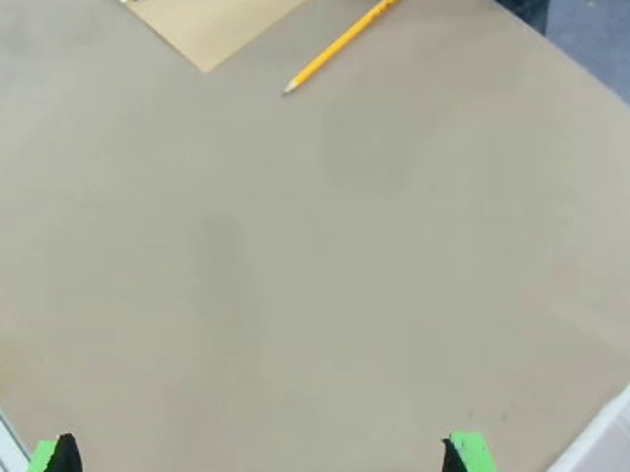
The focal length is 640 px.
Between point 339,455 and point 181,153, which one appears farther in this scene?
point 181,153

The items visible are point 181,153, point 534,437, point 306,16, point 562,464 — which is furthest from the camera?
point 306,16

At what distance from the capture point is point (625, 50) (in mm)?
1687

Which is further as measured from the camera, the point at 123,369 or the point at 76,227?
the point at 76,227

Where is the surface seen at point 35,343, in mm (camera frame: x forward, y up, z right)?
(484, -87, -229)

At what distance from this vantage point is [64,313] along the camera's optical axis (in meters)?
0.494

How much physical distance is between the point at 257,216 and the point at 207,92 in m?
0.138

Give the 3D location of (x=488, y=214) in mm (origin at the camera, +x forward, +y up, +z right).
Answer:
(513, 18, 143)

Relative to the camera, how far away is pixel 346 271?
49.8 cm

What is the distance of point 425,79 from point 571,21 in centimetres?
142.4

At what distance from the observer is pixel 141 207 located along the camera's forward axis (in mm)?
528

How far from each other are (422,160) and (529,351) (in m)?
0.182

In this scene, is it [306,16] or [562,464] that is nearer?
[562,464]

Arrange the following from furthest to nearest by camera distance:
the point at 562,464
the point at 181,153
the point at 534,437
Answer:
the point at 181,153 → the point at 534,437 → the point at 562,464

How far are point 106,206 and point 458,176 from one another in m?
0.302

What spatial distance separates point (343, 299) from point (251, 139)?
164 mm

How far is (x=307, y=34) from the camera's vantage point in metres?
0.594

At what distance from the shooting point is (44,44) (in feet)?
2.001

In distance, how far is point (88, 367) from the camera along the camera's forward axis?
0.475 m

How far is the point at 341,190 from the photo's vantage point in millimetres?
526

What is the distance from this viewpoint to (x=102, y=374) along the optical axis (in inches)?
18.62

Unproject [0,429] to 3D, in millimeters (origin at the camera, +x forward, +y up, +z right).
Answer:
(593, -202, -330)

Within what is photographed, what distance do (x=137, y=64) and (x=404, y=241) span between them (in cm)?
30.9
